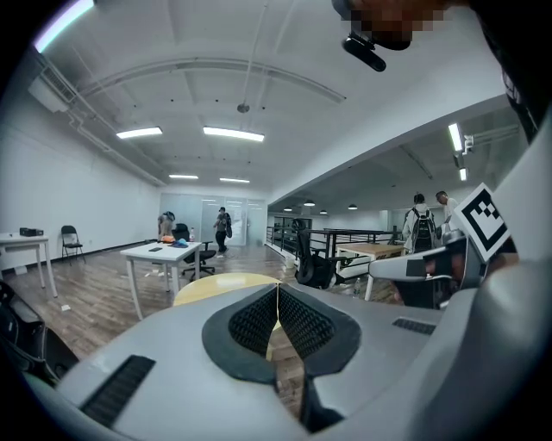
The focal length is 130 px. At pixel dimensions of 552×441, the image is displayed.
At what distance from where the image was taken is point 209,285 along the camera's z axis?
0.658 meters

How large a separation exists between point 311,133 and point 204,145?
11.588ft

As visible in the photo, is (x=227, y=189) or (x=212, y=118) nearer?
(x=212, y=118)

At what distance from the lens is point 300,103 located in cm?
219.6

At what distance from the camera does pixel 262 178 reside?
242.94 inches

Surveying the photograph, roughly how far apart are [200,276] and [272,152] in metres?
4.375

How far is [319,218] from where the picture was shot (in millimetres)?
6384

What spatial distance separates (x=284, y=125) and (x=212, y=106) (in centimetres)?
180.1

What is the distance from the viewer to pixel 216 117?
2.573 metres

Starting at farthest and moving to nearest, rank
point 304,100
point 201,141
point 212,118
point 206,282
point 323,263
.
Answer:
1. point 201,141
2. point 212,118
3. point 304,100
4. point 323,263
5. point 206,282

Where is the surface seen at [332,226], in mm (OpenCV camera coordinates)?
(2874, 304, 6496)

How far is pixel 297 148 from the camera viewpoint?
354.8cm

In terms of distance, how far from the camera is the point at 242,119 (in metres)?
2.725

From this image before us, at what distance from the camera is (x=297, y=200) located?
6.434 meters

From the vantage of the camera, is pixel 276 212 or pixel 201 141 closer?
pixel 201 141

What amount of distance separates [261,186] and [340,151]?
4625 mm

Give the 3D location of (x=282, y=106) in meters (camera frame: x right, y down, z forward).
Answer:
(0.111, -2.504, 2.318)

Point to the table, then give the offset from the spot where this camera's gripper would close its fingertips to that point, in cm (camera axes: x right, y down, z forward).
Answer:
(216,287), offset (-35.5, 32.7, 54.1)
